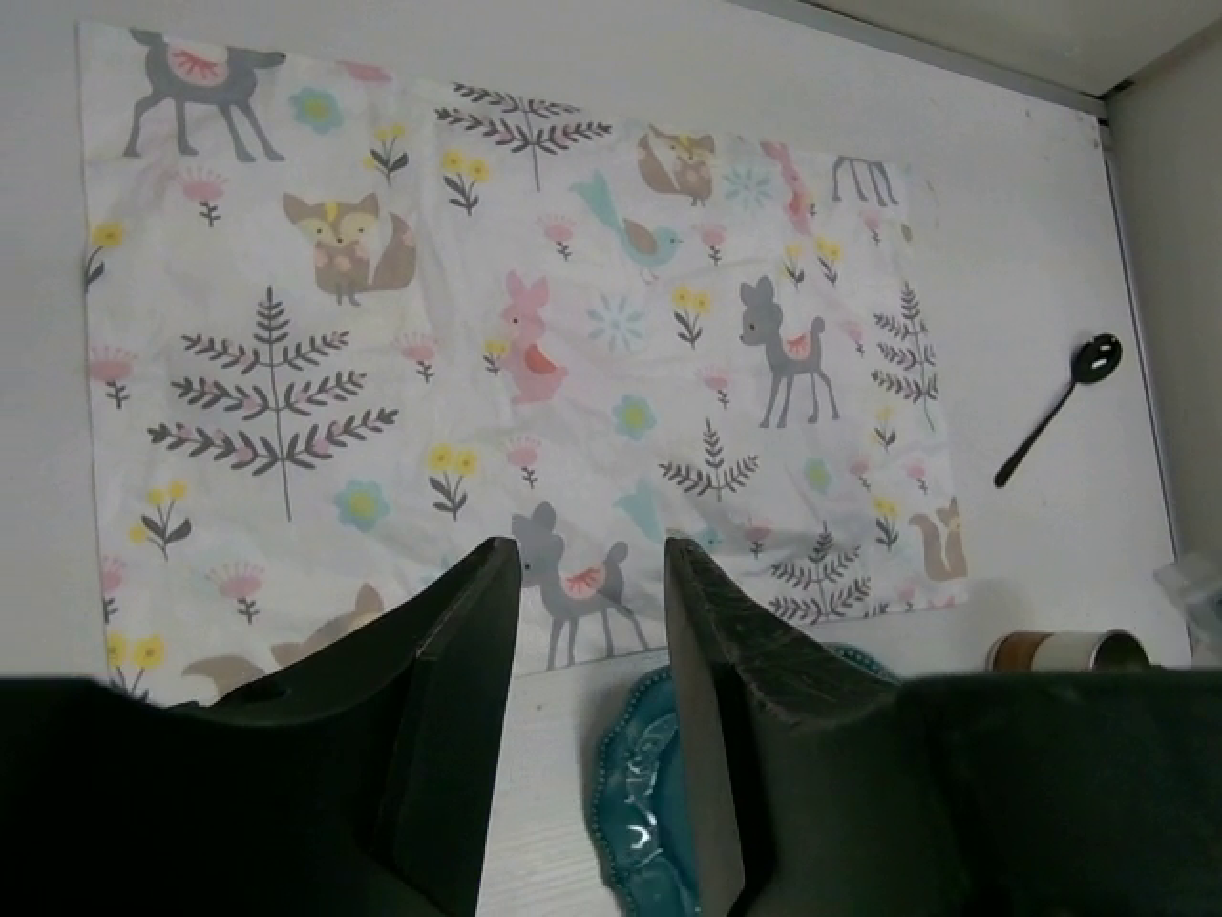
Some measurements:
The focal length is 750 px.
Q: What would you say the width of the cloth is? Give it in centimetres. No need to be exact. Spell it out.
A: thirty-four centimetres
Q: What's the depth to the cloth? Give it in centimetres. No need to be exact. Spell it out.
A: forty-one centimetres
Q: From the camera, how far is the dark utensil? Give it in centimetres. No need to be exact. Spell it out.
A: sixty-seven centimetres
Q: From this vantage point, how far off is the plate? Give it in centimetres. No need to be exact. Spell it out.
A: forty-one centimetres
